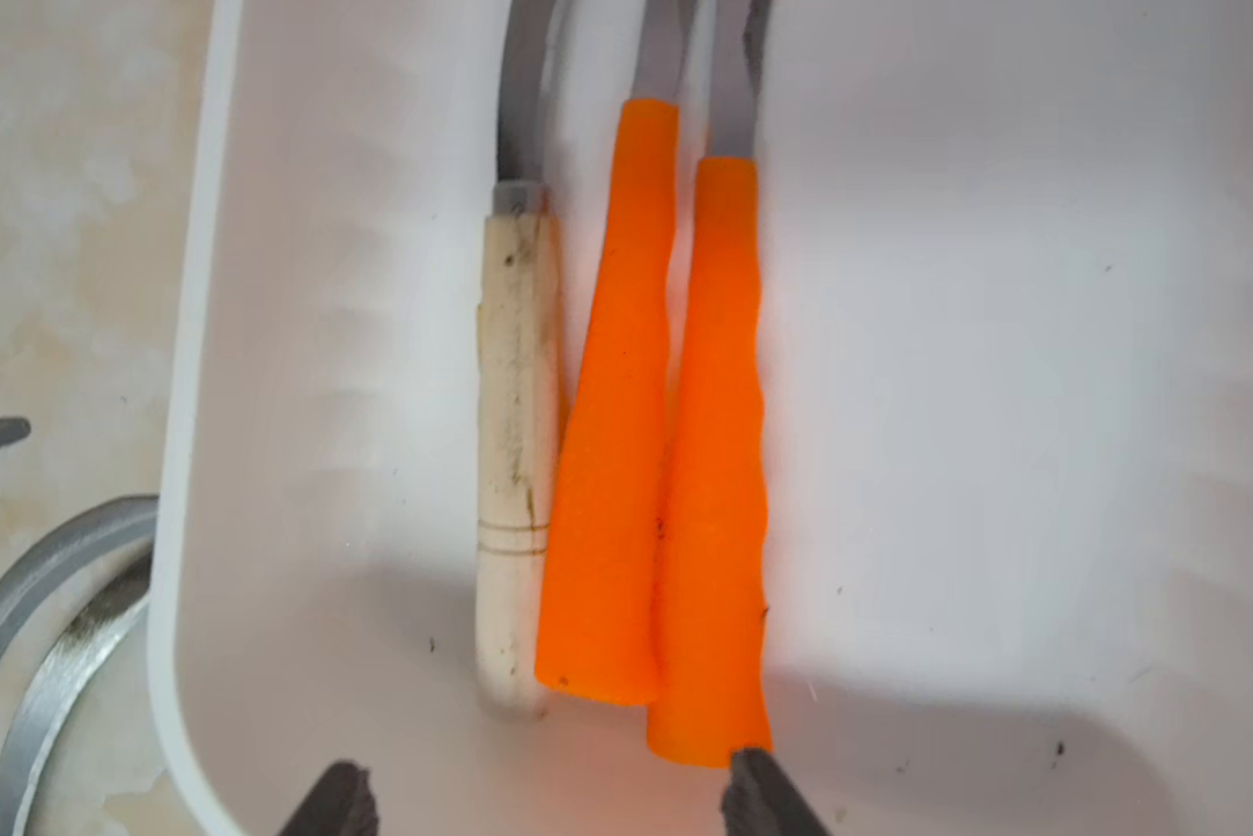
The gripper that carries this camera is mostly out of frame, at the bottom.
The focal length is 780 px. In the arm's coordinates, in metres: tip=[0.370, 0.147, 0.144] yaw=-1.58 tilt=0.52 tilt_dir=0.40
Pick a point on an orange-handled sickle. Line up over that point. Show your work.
Orange-handled sickle: at (596, 601)
Going straight down, the gripper lands at: (650, 591)
Error right in the picture ≈ -0.014 m
Error up in the picture ≈ -0.003 m
Picture right, in the arm's axes = (cos(yaw), sin(yaw)) = (cos(-1.58), sin(-1.58)) = (-0.009, -1.000)
Picture up, in the arm's axes = (-sin(yaw), cos(yaw)) = (1.000, -0.009)
Move = error right × picture right + error up × picture up = -0.014 × (-0.009, -1.000) + (-0.003) × (1.000, -0.009) = (-0.003, 0.014) m
New position = tip + move = (0.370, 0.147) + (-0.003, 0.014) = (0.367, 0.161) m
Length of the move = √((-0.003)² + 0.014²) = 0.014 m
Already lined up (within 0.02 m)? 0.014 < 0.02, so yes
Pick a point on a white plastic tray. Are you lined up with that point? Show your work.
White plastic tray: at (1229, 104)
Going straight down, the gripper lands at: (650, 591)
Error right in the picture ≈ 0.133 m
Error up in the picture ≈ 0.110 m
Picture right, in the arm's axes = (cos(yaw), sin(yaw)) = (cos(-1.58), sin(-1.58)) = (-0.009, -1.000)
Picture up, in the arm's axes = (-sin(yaw), cos(yaw)) = (1.000, -0.009)
Move = error right × picture right + error up × picture up = 0.133 × (-0.009, -1.000) + 0.110 × (1.000, -0.009) = (0.109, -0.134) m
New position = tip + move = (0.370, 0.147) + (0.109, -0.134) = (0.479, 0.013) m
Length of the move = √(0.109² + (-0.134)²) = 0.173 m
Lined up (within 0.02 m)? 0.173 ≥ 0.02, so no
